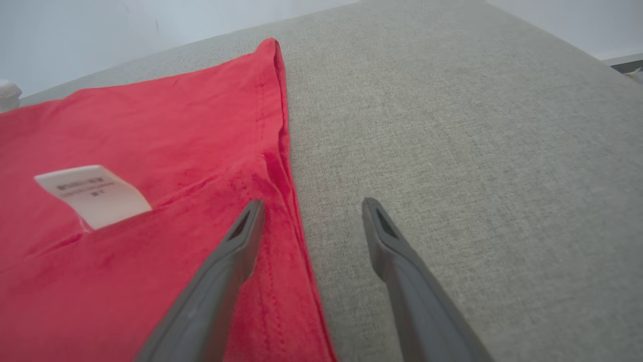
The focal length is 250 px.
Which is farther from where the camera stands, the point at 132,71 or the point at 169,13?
the point at 169,13

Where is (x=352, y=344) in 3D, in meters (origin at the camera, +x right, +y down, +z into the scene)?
(0.011, 0.050, 0.084)

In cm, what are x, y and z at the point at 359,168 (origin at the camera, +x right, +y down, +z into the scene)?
(1.9, -1.5, 12.4)

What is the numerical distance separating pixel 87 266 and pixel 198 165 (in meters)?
0.070

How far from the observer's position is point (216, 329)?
0.209 ft

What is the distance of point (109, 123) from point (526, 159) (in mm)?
263

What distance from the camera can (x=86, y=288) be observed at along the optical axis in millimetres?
103

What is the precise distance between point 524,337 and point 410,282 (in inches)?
1.91

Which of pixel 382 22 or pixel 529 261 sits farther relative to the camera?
pixel 382 22

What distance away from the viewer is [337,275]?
96 mm

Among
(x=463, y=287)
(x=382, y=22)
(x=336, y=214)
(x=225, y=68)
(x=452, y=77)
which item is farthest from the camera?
(x=382, y=22)

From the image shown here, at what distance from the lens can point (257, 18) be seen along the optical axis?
423 millimetres

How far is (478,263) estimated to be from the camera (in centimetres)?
9.1

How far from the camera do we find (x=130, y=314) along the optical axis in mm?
95

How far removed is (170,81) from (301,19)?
0.167 meters

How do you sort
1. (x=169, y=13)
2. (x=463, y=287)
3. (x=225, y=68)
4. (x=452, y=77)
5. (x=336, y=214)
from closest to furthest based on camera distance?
(x=463, y=287), (x=336, y=214), (x=452, y=77), (x=225, y=68), (x=169, y=13)

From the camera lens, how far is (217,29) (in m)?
0.427

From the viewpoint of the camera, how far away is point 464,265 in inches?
3.60

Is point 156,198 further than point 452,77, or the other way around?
point 452,77

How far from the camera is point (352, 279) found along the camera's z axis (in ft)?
0.310

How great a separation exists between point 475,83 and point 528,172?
0.250 feet

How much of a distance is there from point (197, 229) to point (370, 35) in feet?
0.708

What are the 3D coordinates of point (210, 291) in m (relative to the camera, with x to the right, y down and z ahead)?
(-0.030, 0.025, 0.067)
